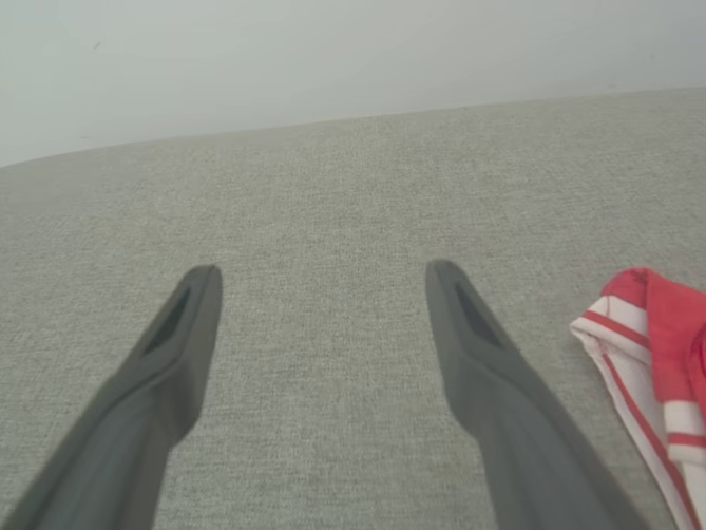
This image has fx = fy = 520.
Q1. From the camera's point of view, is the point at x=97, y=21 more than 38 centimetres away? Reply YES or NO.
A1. YES

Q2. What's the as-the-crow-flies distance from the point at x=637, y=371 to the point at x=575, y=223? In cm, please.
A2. Straight line: 9.8 centimetres.

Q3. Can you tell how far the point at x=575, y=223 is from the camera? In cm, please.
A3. About 26.3 centimetres.

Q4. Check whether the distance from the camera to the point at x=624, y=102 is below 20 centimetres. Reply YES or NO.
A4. NO

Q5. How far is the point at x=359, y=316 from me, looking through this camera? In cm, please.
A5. Maybe 23.2 centimetres.

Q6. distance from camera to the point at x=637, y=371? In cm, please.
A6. Maybe 18.7 centimetres.

